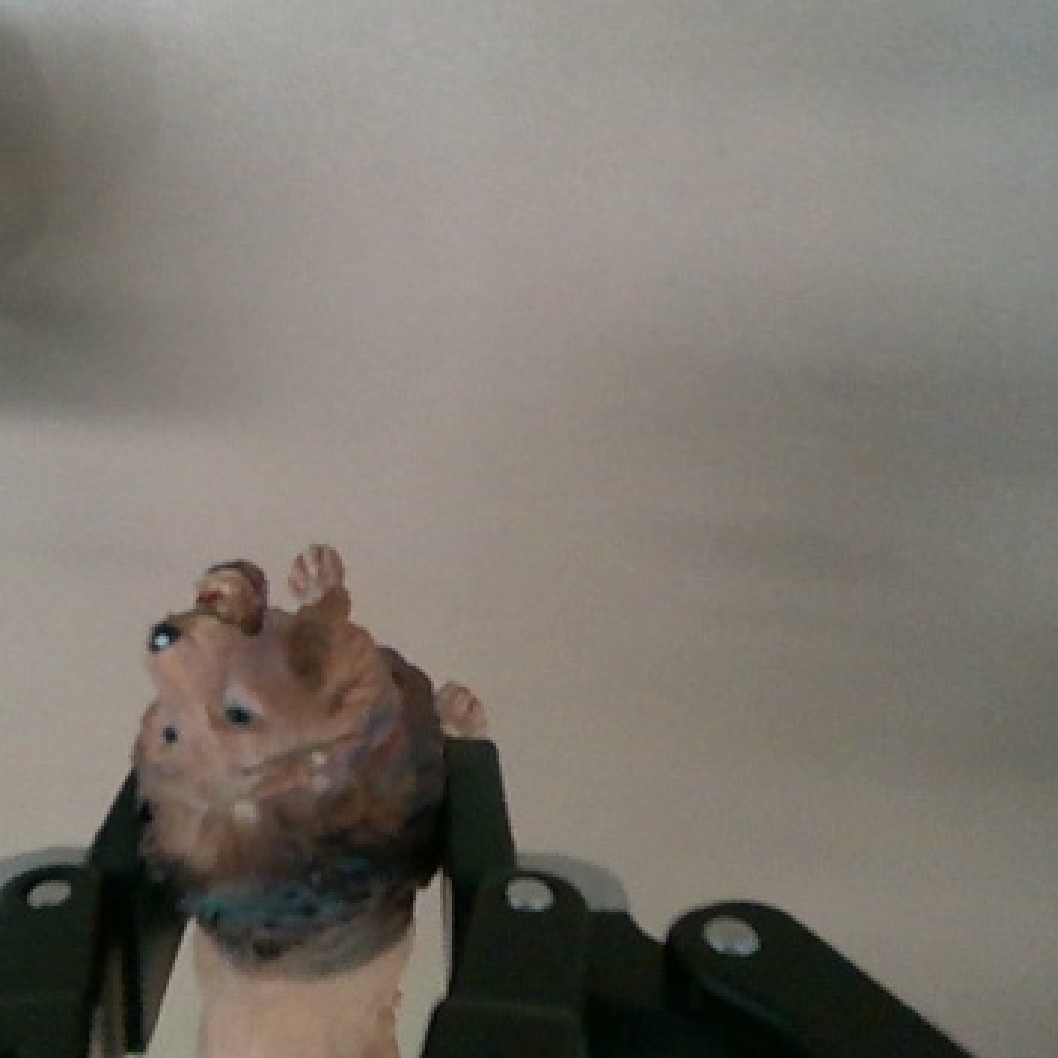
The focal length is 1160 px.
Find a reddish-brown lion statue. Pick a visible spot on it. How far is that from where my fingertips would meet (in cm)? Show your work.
Where the fingertips would meet: at (317, 849), depth ≈ 16.4 cm
Reddish-brown lion statue: at (286, 774), depth ≈ 11.3 cm
Ahead = object depth − fingertip depth = 11.3 − 16.4 = -5.1 cm
Right of the fingertips ≈ 0.0 cm
Down from the fingertips ≈ -2.7 cm
Distance = √(ahead² + right² + down²) = √((-5.1)² + 0.0² + (-2.7)²) = 5.8 cm
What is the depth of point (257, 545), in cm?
38.3
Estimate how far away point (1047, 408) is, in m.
0.32
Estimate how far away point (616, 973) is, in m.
0.11
